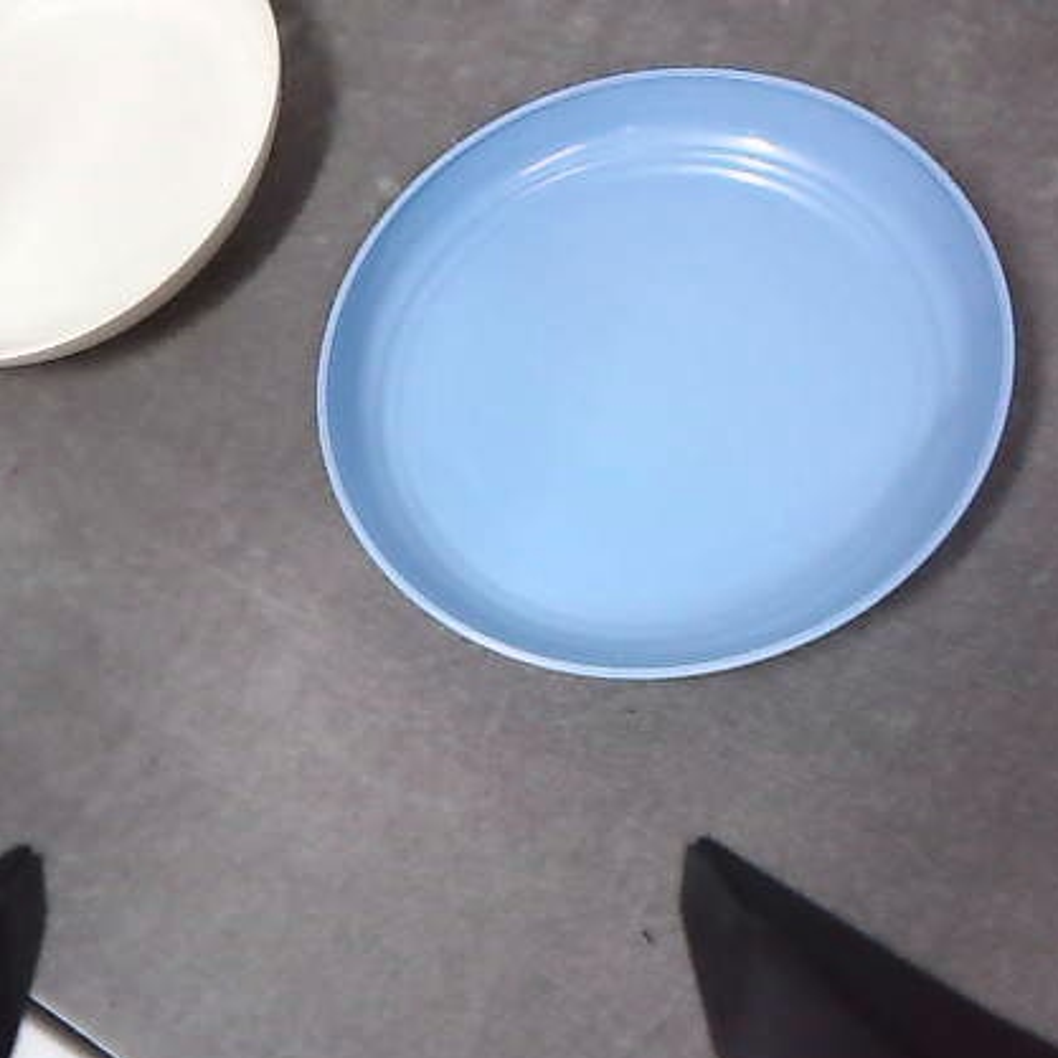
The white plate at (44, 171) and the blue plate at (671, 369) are 260 millimeters apart.
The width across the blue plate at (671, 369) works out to 201 millimeters.
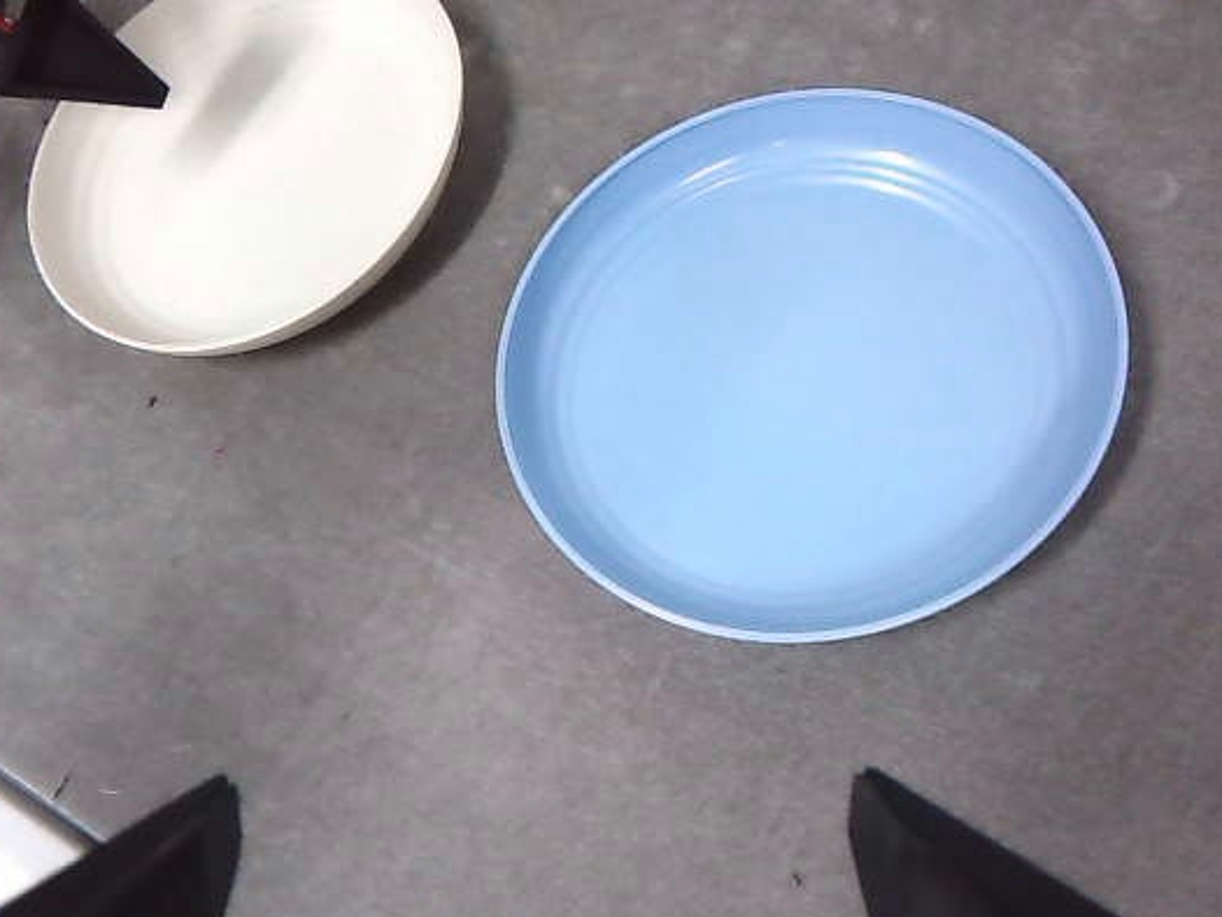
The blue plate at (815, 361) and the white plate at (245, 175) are 260 millimeters apart.
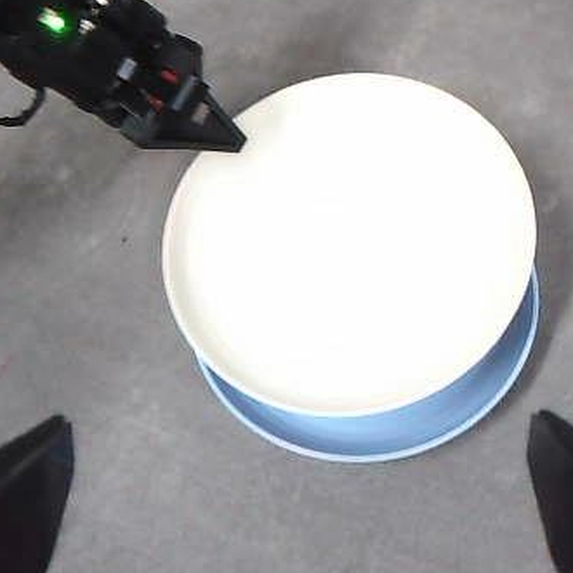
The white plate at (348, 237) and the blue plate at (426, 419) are 109 millimeters apart.
